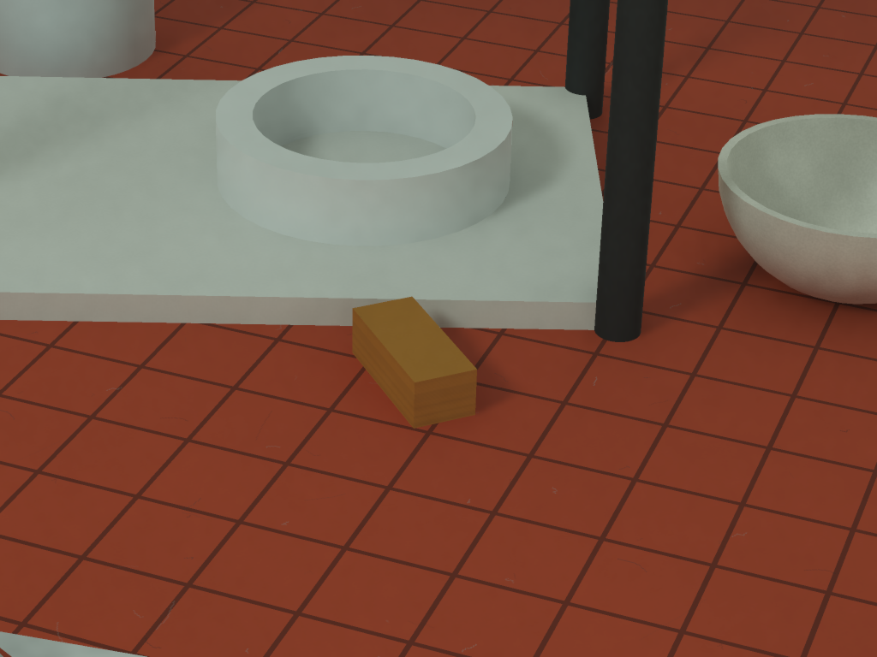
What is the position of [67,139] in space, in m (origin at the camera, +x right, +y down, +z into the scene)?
(-0.132, -0.067, 0.799)

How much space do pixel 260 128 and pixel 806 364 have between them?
211mm

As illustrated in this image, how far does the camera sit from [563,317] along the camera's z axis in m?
0.71

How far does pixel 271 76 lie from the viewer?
792 mm

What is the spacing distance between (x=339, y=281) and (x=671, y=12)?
28.9cm

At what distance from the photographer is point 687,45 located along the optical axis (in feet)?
3.00

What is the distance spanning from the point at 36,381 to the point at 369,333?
0.331 ft

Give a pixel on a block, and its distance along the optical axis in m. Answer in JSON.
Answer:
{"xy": [414, 362], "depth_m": 0.660}

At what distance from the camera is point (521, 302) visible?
0.71 m

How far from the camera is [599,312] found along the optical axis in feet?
2.31

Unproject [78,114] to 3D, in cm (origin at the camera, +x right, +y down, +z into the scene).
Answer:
(-13.1, -7.8, 81.7)

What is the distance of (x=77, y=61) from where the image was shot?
2.831ft

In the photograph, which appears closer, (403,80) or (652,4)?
(652,4)

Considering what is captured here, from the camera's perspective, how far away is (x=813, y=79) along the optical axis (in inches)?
34.89

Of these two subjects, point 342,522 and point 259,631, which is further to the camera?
point 342,522

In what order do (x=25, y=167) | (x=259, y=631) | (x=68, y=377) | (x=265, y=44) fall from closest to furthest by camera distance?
(x=259, y=631) → (x=68, y=377) → (x=25, y=167) → (x=265, y=44)

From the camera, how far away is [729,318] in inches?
28.33

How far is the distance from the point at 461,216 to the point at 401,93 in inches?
3.05
